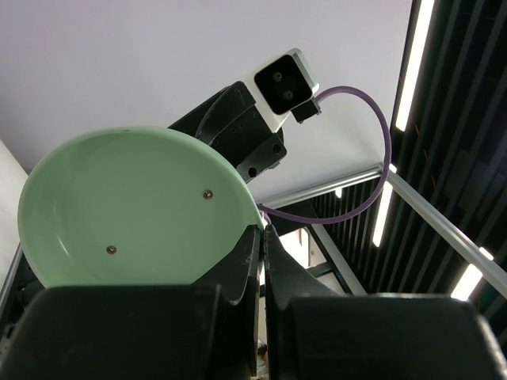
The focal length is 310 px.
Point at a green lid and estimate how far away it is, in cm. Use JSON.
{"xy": [132, 205], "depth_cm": 16.2}
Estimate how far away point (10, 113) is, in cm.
61.5
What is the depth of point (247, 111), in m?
0.256
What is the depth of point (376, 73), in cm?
78.9
